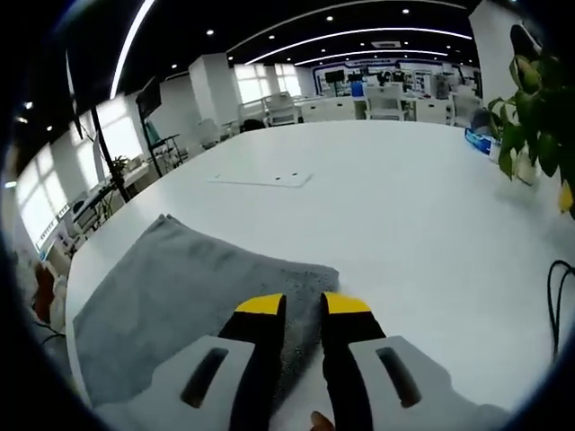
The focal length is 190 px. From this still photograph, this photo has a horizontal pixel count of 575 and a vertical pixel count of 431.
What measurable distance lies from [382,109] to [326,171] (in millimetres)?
2334

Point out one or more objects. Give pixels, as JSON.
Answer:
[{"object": "potted plant", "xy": [535, 109]}]

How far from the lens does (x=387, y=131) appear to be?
1.719ft

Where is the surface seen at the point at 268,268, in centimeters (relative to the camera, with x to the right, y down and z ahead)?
(-2.9, 5.9, 18.2)

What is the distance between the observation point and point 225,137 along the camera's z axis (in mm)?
3486

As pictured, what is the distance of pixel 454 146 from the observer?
1.164 ft

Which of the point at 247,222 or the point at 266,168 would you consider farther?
the point at 266,168

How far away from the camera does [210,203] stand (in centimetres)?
34.5

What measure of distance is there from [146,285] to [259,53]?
249.49 inches

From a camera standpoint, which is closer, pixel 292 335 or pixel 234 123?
pixel 292 335

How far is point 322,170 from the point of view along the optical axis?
1.182 ft

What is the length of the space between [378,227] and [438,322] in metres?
0.127

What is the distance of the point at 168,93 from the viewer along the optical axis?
10.964 feet

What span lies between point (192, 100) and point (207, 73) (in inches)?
41.48

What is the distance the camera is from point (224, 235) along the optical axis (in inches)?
9.87

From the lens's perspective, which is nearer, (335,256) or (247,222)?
(335,256)

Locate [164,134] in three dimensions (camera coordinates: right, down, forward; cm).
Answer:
(-325.4, -185.0, 357.8)

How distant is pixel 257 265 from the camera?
0.190 meters
